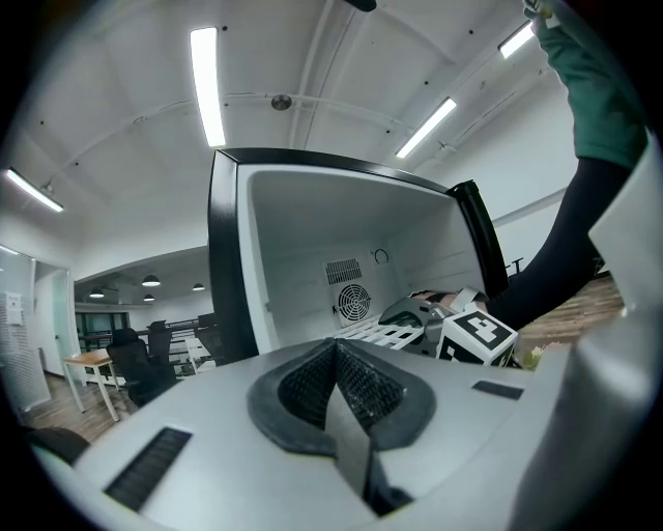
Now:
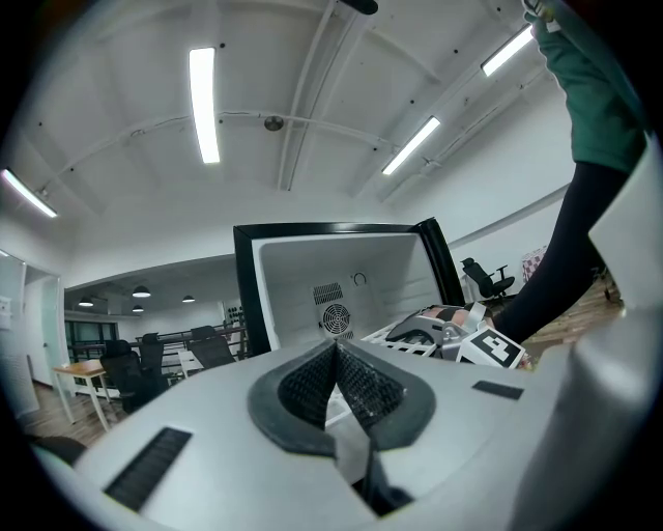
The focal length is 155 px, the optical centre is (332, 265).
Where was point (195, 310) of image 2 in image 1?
[205, 297]
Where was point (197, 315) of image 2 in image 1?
[207, 302]
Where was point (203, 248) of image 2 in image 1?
hidden
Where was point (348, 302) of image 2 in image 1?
[368, 282]
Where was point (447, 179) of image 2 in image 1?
[463, 165]
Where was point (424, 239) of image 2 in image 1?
[461, 205]
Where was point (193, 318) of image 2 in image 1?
[203, 305]
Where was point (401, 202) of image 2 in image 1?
hidden
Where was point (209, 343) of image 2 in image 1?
[216, 330]
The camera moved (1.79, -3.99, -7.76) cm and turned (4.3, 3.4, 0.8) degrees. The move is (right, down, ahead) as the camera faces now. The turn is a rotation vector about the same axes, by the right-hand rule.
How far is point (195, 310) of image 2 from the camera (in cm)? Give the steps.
Match in image 1: (205, 297)
Lens distortion: too large to triangulate
Depth by eye ≈ 273.2 cm
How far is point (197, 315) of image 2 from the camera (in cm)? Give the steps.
Match in image 1: (207, 302)
Lens distortion: too large to triangulate
Depth by eye ≈ 273.6 cm
